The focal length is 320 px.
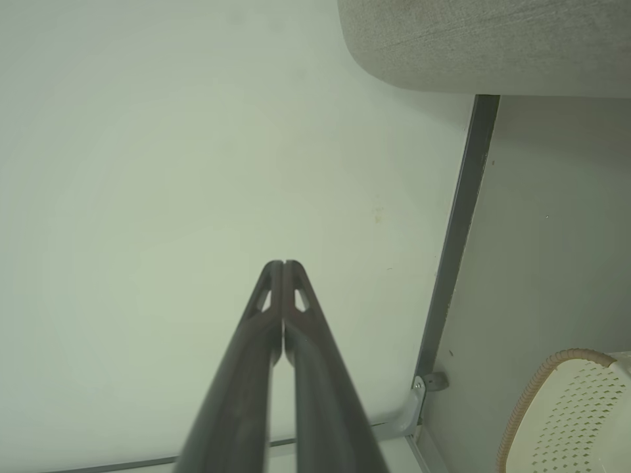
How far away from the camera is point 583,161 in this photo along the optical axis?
0.480 metres

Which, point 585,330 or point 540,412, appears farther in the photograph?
point 585,330

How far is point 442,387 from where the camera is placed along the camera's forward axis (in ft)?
2.764

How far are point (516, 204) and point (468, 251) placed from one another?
0.162 meters

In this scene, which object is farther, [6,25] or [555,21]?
[6,25]

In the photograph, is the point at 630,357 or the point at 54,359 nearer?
the point at 630,357

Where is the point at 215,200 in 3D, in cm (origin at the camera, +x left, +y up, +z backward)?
(17.9, 6.5, -57.0)

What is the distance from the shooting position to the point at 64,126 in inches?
18.41

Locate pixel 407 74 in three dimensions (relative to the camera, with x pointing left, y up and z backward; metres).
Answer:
(-0.092, 0.162, -0.340)

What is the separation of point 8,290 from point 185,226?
34.5 centimetres

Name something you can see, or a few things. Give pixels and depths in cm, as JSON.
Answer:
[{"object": "basket", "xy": [593, 414], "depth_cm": 41.2}]

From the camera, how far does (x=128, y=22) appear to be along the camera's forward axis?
43.6 cm

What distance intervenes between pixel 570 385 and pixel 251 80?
59.2 cm

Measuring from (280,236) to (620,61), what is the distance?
1.727 ft

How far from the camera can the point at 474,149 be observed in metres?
0.645

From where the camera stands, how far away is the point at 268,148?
1.819 feet

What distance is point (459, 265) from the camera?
2.512 feet

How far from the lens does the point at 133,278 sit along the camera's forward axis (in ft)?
1.962
